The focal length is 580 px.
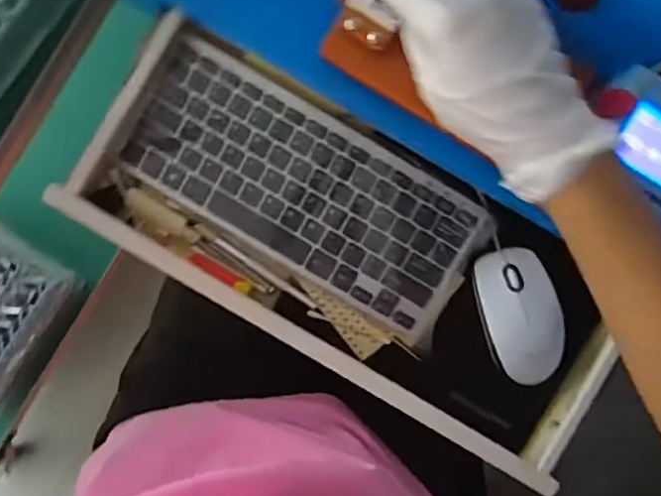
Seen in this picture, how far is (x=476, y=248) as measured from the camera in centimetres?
46.0

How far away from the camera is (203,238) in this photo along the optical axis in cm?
46.8

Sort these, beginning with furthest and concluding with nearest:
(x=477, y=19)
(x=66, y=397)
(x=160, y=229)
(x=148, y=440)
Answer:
(x=66, y=397) → (x=160, y=229) → (x=148, y=440) → (x=477, y=19)

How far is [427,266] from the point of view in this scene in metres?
0.459

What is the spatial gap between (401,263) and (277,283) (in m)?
0.101

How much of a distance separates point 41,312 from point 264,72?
21.92 inches

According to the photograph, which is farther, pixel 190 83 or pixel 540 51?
pixel 190 83

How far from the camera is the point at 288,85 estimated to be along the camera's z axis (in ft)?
1.516

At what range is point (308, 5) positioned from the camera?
0.440 m

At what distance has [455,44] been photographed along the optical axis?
28.6 centimetres

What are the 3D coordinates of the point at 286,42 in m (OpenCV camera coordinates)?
(-0.034, -0.160, 0.455)

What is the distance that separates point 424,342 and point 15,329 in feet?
1.987

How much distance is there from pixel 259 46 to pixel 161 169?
12.5cm

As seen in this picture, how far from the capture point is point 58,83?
51.6 centimetres

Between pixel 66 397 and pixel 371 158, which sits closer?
pixel 371 158

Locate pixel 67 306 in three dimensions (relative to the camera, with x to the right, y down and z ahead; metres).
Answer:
(-0.391, 0.086, 0.871)

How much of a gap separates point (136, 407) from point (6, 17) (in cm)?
33.6

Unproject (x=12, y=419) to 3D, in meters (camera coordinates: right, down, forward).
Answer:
(-0.483, 0.259, 0.888)

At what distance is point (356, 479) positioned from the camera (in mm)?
418

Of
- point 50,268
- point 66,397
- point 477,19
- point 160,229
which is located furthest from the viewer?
point 66,397

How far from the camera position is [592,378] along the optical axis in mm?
433

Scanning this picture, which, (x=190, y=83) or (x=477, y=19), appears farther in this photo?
(x=190, y=83)

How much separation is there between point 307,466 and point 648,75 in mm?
343
